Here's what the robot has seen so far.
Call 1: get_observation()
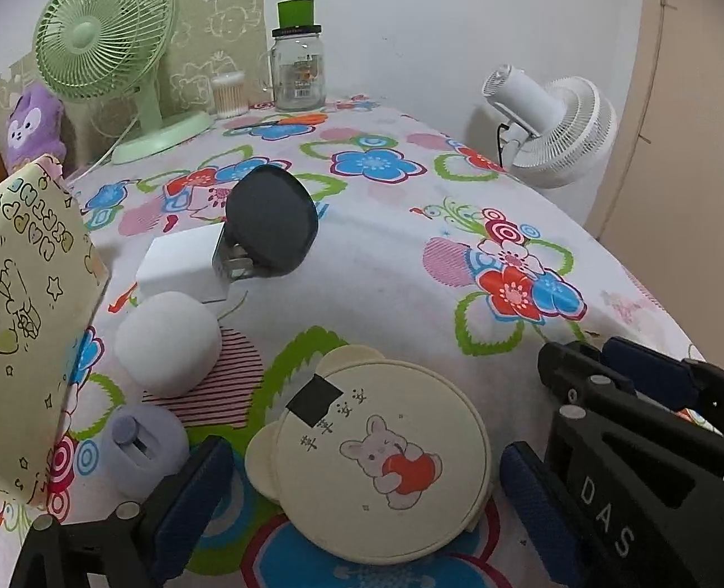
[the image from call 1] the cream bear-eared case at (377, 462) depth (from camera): 10.1 cm.
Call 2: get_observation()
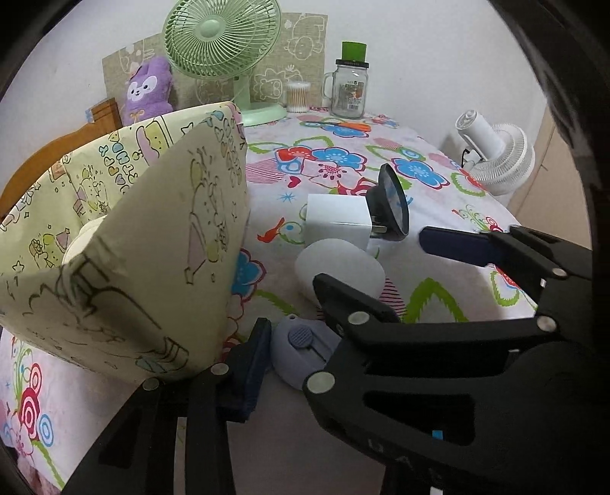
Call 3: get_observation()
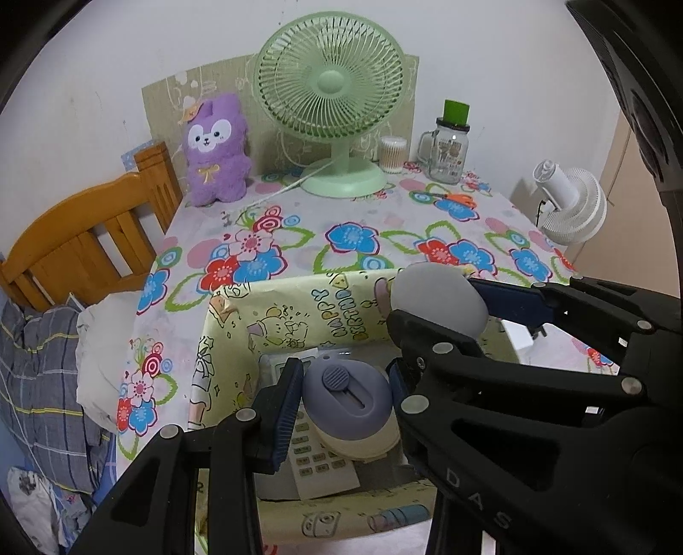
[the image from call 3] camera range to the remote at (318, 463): 16.0 cm.
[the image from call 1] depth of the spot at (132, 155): 38.6 cm.
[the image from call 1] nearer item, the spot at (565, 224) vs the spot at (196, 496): The spot at (196, 496).
